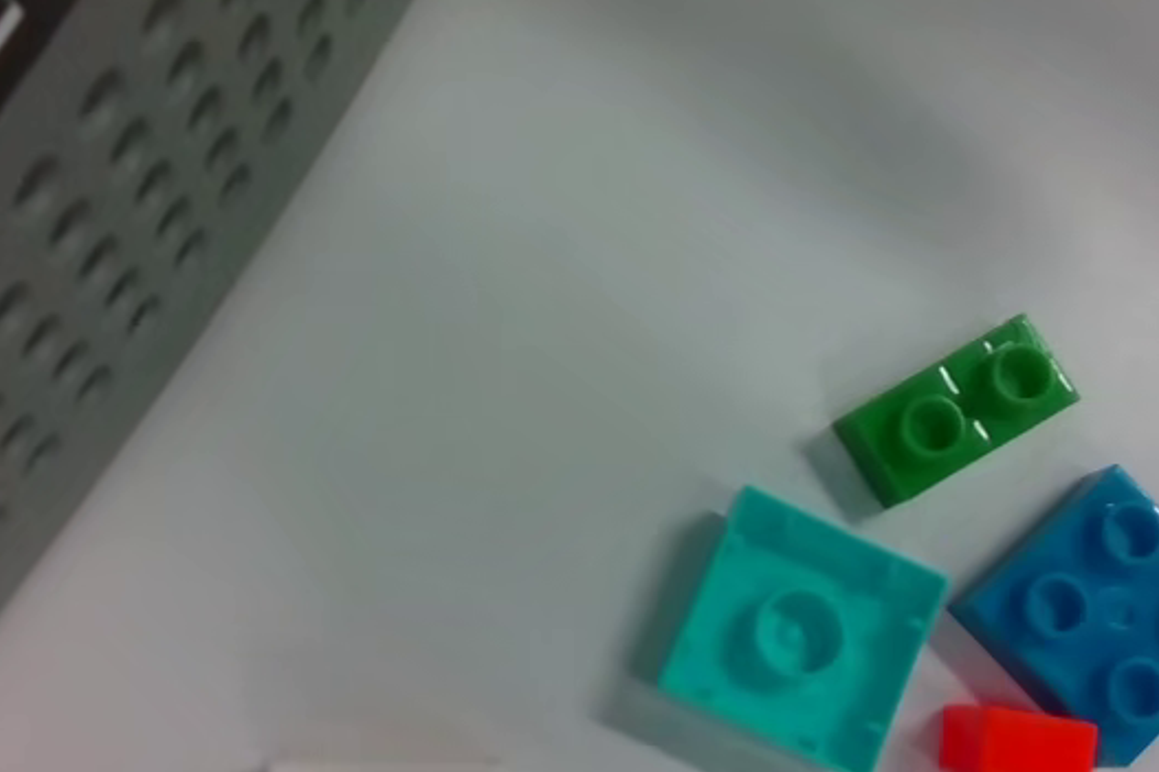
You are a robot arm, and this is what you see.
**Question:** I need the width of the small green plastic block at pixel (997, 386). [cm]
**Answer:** It's about 1.4 cm across.

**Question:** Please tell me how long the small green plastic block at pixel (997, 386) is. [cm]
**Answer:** Looks like 3.2 cm.

